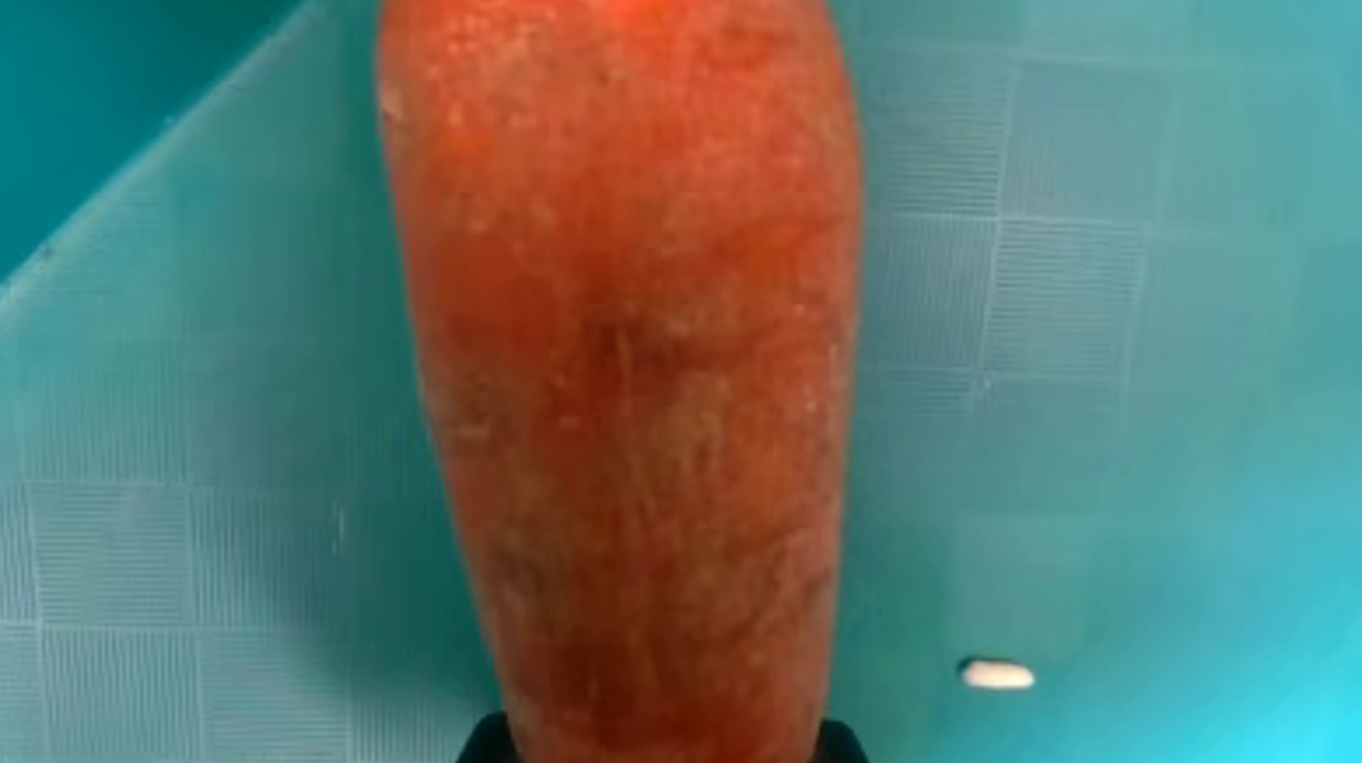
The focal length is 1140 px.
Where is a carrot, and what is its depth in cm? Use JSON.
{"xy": [610, 75], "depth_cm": 6.4}
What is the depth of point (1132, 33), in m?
0.087
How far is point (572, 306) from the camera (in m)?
0.068
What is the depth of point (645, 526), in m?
0.072
